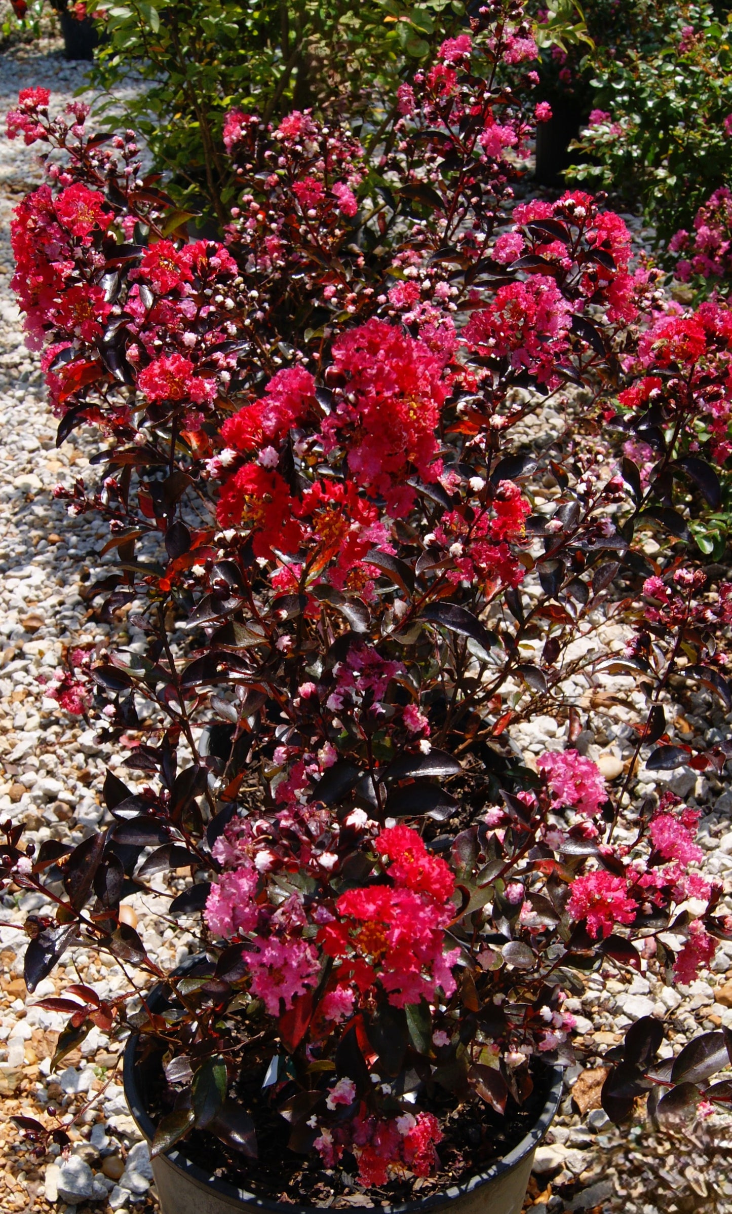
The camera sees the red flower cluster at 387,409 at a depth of 1.03 m.
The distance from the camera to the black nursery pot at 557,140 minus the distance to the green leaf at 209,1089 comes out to 2.17 m.
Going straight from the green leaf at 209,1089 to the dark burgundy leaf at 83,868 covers 0.18 m.
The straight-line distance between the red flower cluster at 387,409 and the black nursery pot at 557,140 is 2.38 m.
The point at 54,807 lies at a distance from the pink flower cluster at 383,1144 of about 0.73 m.
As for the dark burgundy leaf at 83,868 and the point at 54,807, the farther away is the point at 54,807.
